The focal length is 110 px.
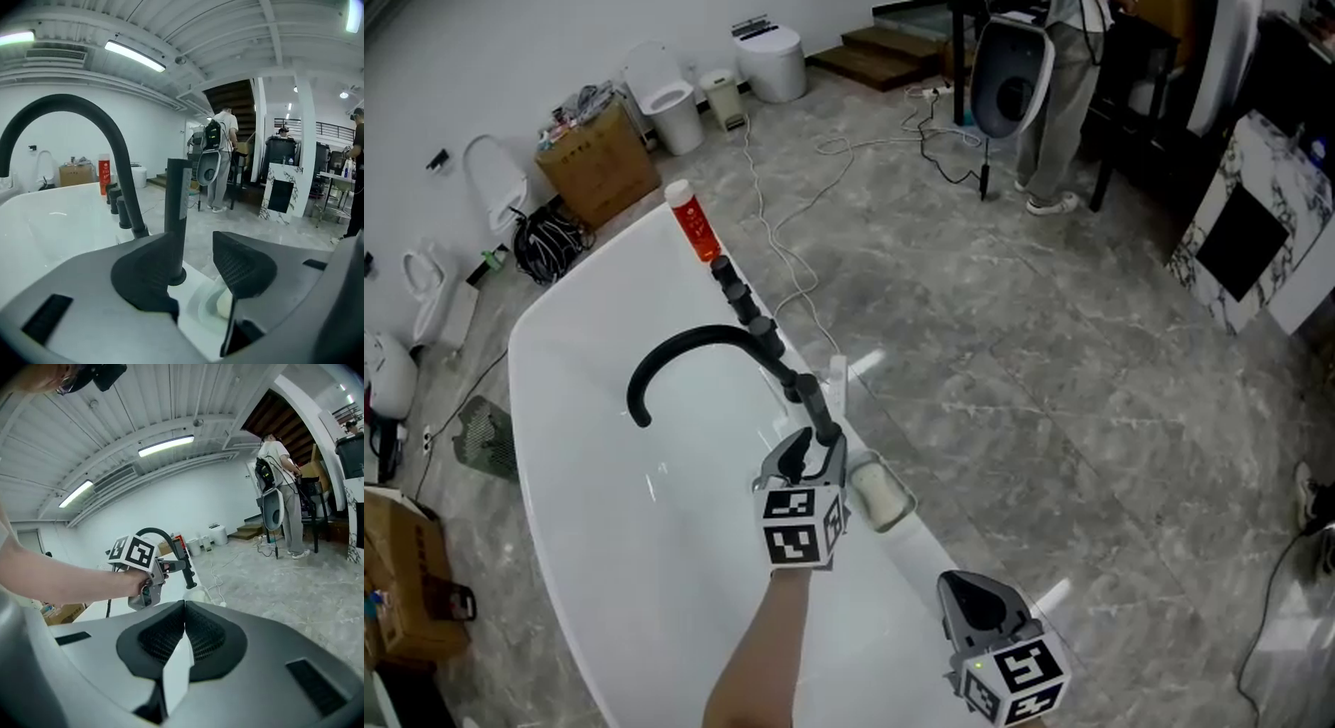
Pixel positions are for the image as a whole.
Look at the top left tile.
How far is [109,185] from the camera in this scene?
589mm

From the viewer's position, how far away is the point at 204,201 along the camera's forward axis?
2.58 metres

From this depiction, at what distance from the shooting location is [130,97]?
10.386 feet

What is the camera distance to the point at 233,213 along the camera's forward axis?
1.98m

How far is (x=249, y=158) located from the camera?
2655 mm

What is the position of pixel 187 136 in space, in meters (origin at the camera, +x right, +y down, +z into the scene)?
(0.269, -2.597, 5.793)

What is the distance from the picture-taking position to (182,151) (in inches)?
226.43

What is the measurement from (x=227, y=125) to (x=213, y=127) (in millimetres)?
253

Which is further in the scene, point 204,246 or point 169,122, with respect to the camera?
point 169,122

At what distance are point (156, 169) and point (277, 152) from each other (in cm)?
444.5

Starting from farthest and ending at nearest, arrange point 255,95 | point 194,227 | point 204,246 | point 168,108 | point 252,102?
point 168,108 > point 252,102 > point 255,95 > point 194,227 > point 204,246

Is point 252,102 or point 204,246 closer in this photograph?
point 204,246

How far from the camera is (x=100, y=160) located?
2.128 feet

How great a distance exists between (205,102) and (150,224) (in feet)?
16.97

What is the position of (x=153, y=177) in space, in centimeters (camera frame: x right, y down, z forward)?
(-127.0, -20.1, 471.7)

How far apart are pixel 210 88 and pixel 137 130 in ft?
10.23

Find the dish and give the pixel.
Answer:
[210, 302]

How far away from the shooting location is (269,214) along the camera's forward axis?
1.60 m
